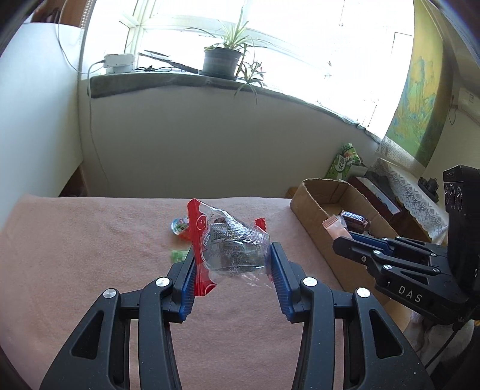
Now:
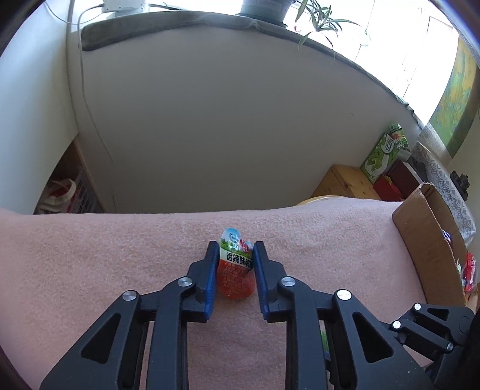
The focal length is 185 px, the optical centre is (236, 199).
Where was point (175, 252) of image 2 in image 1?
[142, 210]
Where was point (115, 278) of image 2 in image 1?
[115, 218]
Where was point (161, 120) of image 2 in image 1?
[146, 154]
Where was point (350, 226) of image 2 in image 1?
[243, 208]
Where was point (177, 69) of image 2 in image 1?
[157, 117]
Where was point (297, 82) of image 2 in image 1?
[246, 122]
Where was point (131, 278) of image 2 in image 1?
[122, 218]
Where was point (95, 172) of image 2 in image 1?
[94, 192]
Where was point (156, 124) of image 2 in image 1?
[142, 157]
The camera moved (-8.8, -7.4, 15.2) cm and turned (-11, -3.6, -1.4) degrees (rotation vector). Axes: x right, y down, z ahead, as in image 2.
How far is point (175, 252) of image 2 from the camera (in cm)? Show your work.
Same point in image 1: (142, 210)
Lens distortion: too large to triangulate
Depth by eye ≈ 11.9 cm
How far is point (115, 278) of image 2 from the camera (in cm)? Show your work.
Same point in image 1: (115, 218)
Lens distortion: too large to triangulate
Depth by eye ≈ 9.5 cm
